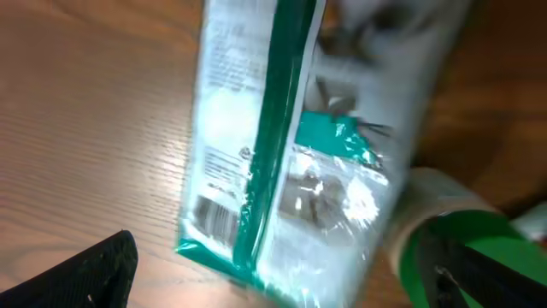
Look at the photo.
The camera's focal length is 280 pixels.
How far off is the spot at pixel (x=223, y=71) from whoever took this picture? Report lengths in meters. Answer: Along the camera's viewing axis, the spot at pixel (x=223, y=71) is 0.164 m out.
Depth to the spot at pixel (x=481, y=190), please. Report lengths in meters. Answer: Relative to the camera, the spot at pixel (x=481, y=190) sits at a depth of 0.204 m.
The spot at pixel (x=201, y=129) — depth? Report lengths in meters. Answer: Seen from the camera, the spot at pixel (x=201, y=129) lies at a depth of 0.179 m.
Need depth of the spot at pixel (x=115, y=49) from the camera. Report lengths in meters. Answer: The camera sees the spot at pixel (x=115, y=49) at a depth of 0.182 m.
